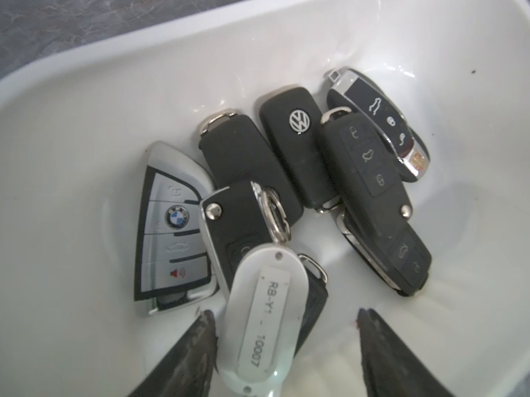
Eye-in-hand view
The white tag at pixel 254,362 sits 1.8 centimetres from the gripper's fingertips.
Along the tool axis, the badge-up car key at pixel 355,93 sits beyond the tool tip by 9.0 centimetres.
Centering the claw on the badge-up car key at pixel 355,93 means moving it 4.1 centimetres to the right and 6.8 centimetres up.
